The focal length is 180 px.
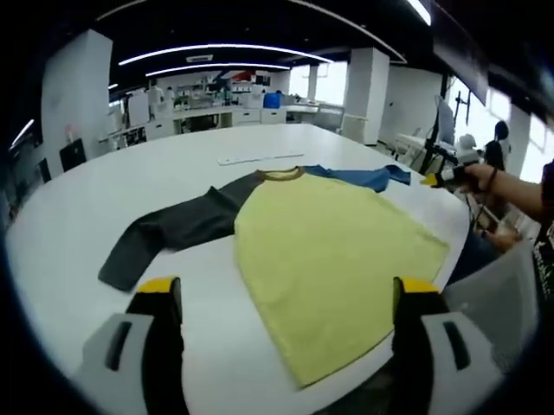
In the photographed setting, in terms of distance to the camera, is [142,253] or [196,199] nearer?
[142,253]

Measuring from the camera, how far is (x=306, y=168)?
51.9 cm

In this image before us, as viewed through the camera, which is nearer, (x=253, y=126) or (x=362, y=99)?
(x=253, y=126)

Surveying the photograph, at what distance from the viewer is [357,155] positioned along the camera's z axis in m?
0.717

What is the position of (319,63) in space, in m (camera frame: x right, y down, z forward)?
(1.271, -5.158, 5.175)

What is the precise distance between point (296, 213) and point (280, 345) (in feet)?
0.759

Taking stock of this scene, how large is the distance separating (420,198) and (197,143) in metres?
0.890

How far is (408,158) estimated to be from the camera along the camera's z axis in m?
1.910

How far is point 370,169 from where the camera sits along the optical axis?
0.590 m

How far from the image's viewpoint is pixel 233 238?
0.281 meters

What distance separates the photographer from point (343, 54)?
4.050 m

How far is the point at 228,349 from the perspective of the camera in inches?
5.46

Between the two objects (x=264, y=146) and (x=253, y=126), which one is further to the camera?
(x=253, y=126)

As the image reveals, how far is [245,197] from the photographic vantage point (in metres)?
0.372

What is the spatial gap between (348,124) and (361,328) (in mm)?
4355

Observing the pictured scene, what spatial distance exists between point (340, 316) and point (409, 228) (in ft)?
0.833

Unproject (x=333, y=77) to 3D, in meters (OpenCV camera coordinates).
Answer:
(1.630, -4.260, 4.925)

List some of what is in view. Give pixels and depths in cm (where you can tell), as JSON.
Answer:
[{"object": "garment", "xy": [333, 259], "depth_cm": 25.4}, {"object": "white table", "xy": [77, 225]}, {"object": "faint pale strip", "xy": [260, 159], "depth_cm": 57.0}]
